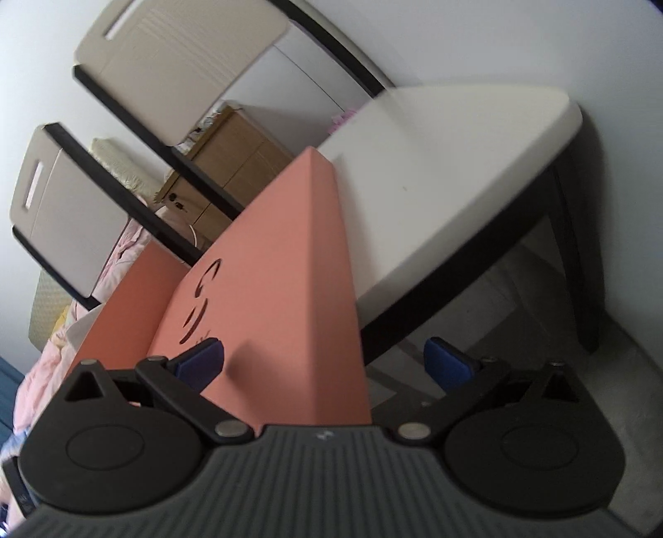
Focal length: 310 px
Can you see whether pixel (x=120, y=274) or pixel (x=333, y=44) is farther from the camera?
pixel (x=120, y=274)
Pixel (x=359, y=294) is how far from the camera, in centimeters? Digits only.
16.4
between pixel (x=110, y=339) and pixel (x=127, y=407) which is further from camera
pixel (x=110, y=339)
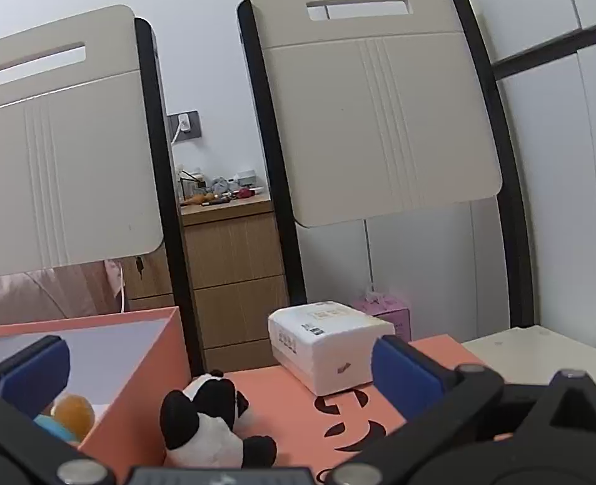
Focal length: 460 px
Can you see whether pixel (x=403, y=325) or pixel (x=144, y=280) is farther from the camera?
pixel (x=403, y=325)
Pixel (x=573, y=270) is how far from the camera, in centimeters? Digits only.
51.5
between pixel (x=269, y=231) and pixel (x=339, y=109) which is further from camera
pixel (x=269, y=231)
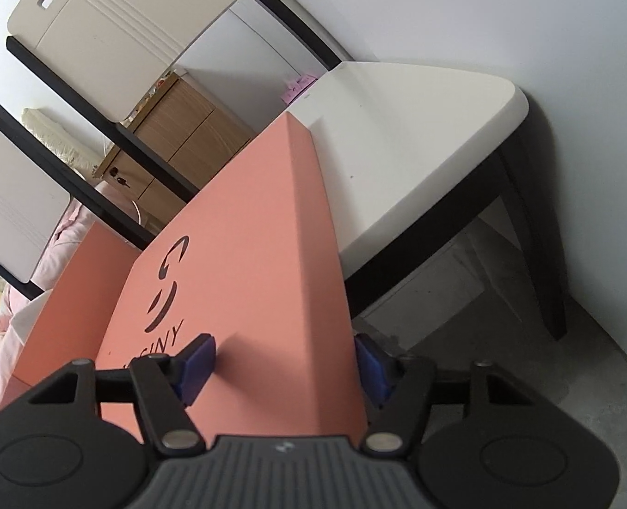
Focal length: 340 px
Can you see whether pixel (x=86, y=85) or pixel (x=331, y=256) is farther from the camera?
pixel (x=86, y=85)
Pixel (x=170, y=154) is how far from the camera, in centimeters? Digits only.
94.4
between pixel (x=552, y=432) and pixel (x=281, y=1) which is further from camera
pixel (x=281, y=1)
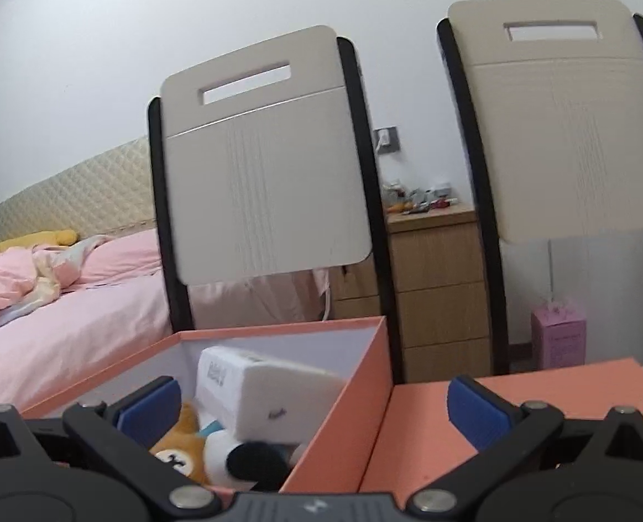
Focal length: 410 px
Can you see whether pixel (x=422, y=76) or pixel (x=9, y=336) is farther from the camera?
pixel (x=422, y=76)
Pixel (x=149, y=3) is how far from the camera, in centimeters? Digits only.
147.7
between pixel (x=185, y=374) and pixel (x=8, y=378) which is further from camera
pixel (x=185, y=374)
